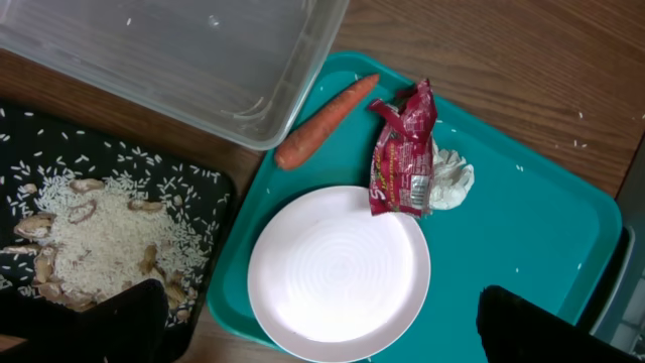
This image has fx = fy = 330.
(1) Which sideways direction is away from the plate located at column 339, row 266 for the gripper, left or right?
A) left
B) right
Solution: A
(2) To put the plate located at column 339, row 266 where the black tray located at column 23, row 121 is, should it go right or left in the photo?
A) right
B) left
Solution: B
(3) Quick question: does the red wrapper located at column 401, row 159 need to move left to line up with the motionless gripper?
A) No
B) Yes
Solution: B
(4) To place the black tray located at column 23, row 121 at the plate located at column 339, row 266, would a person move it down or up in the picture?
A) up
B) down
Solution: B
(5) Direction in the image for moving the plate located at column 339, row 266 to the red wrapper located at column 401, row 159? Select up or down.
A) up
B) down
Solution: A
